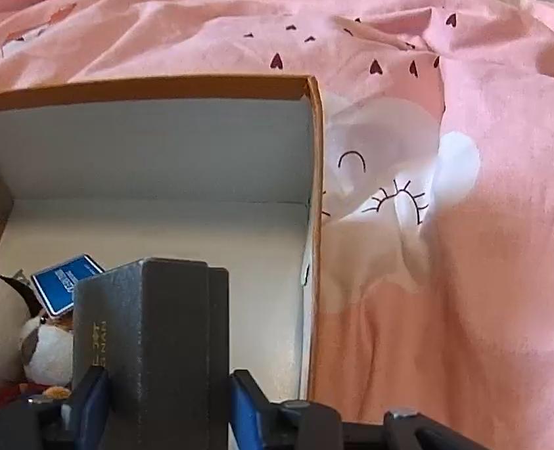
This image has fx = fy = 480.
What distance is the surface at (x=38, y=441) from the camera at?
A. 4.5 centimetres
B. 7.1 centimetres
B
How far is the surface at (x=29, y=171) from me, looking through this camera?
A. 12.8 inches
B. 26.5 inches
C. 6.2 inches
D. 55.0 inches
A
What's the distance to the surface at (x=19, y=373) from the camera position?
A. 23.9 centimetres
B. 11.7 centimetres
A
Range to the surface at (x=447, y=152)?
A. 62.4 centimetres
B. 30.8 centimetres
B
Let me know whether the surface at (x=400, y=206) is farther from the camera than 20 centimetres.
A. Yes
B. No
A
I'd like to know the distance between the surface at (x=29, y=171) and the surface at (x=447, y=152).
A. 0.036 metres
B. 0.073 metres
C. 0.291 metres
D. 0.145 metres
C
